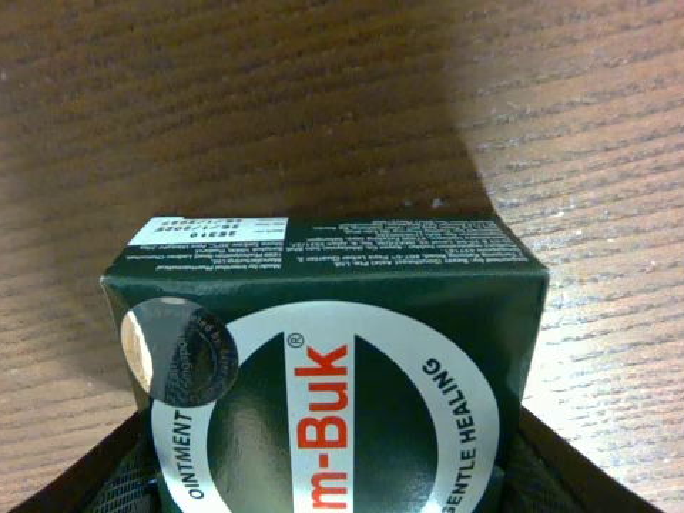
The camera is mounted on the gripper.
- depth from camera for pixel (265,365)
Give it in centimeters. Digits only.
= 6.4
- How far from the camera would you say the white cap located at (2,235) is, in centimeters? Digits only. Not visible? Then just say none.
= none
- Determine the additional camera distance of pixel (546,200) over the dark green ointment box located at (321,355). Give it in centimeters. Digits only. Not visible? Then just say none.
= 2.0
